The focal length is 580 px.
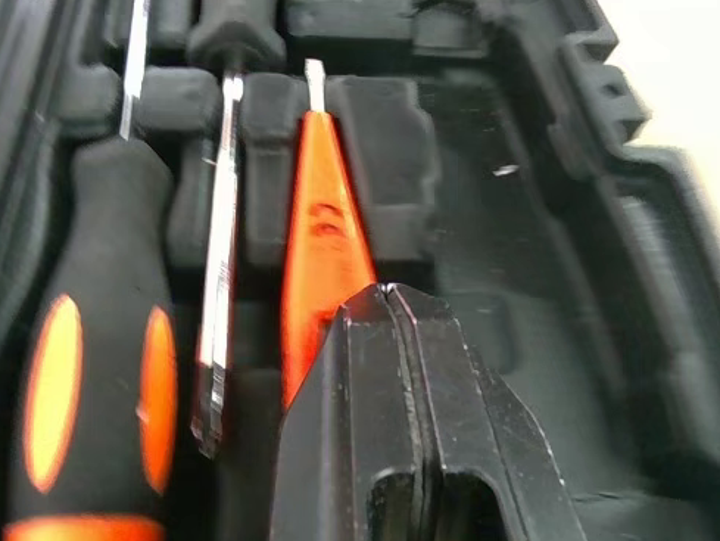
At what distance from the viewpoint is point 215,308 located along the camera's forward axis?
0.103 meters

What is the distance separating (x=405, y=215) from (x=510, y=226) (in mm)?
33

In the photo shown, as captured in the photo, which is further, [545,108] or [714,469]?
[545,108]

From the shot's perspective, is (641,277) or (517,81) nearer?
(641,277)

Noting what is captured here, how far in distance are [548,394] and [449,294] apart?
1.11 inches

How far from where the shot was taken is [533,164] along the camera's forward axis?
146 millimetres

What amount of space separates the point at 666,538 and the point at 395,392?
7.3 centimetres

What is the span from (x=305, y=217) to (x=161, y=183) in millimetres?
31

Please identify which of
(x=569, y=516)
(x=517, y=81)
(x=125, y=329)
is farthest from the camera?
(x=517, y=81)

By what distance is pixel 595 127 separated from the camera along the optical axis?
0.134 m

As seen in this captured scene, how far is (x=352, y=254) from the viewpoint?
0.105 meters

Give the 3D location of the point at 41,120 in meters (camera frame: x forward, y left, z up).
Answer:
(0.117, 0.066, 0.031)

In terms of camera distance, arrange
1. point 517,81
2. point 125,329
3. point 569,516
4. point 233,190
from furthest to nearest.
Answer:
point 517,81 → point 233,190 → point 125,329 → point 569,516

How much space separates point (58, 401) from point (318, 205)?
0.183ft

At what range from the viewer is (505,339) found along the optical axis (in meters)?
0.122

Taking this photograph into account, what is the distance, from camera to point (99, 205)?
0.110 meters

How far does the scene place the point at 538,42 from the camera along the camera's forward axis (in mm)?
153

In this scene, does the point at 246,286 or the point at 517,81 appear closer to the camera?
the point at 246,286

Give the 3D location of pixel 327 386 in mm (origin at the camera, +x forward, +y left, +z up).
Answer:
(66, 4, -13)

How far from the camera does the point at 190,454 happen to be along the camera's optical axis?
9.6 cm

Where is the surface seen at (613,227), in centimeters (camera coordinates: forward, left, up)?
(12.4, -5.3, 0.9)

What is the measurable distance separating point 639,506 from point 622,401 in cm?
2.0

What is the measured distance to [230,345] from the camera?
0.102 m
